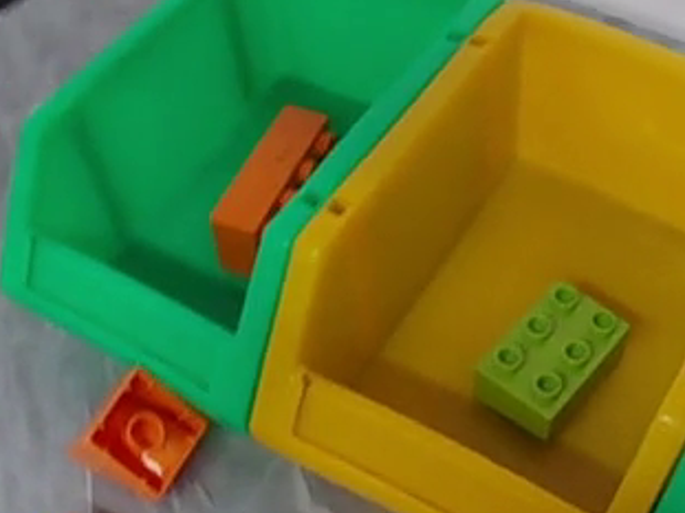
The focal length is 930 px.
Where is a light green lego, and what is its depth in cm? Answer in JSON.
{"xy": [560, 346], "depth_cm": 30.1}
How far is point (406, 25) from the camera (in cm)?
35.9
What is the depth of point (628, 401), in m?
0.32
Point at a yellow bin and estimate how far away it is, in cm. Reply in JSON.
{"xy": [573, 153], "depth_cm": 36.1}
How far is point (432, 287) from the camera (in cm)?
34.6
